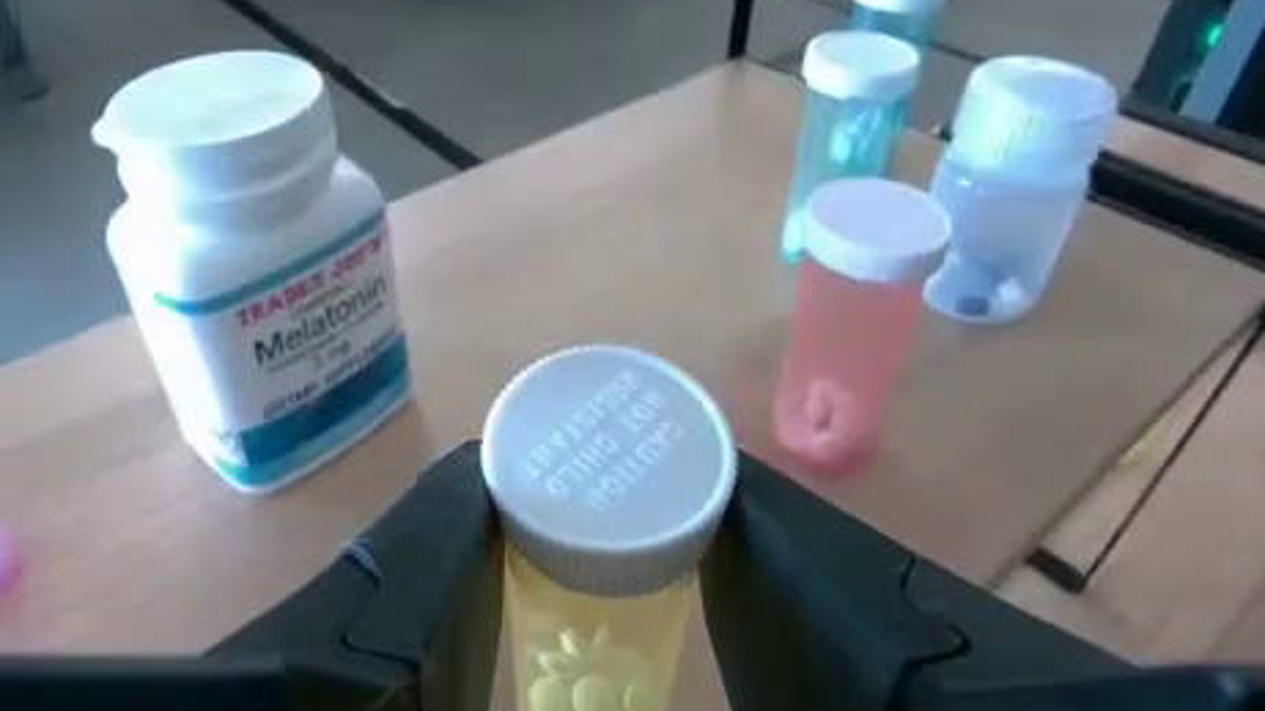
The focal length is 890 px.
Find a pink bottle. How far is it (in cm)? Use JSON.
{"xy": [871, 218], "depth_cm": 16.4}
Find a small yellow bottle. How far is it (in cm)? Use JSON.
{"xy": [610, 443], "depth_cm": 9.6}
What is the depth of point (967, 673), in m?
0.057
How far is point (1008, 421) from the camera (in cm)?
20.6
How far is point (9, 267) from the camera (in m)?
1.918
